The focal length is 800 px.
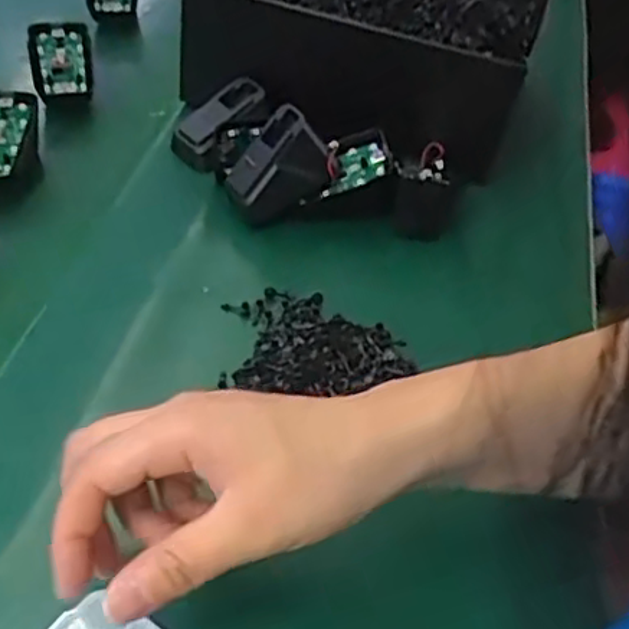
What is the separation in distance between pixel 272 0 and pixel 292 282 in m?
0.195

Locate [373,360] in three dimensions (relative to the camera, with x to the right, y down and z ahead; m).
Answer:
(0.030, 0.025, 0.421)

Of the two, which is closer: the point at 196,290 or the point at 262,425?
the point at 262,425

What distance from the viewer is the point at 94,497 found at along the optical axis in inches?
10.37

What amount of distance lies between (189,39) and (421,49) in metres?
0.151

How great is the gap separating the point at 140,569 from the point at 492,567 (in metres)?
0.152

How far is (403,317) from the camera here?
0.539 m

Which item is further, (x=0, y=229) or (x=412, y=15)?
(x=412, y=15)

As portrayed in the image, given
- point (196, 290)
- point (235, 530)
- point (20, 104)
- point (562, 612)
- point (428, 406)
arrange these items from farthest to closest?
1. point (20, 104)
2. point (196, 290)
3. point (562, 612)
4. point (428, 406)
5. point (235, 530)

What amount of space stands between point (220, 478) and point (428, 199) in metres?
0.296

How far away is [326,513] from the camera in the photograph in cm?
25.9

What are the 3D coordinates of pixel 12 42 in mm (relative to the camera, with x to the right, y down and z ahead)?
(-460, -408, 1253)

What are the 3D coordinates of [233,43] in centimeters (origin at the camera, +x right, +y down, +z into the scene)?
(-5.4, -17.7, 55.5)

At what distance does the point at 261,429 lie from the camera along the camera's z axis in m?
0.262

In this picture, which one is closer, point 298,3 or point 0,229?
point 0,229

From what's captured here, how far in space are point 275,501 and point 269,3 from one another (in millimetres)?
394

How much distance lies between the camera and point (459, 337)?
0.563 m

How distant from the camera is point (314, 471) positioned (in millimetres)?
256

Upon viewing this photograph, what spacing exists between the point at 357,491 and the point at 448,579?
9.1 centimetres

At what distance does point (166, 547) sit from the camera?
0.852 ft

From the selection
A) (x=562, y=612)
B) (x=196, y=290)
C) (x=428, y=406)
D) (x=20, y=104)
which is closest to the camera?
(x=428, y=406)

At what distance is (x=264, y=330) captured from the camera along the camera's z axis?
1.441ft

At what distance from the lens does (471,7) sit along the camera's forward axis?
58.4 cm
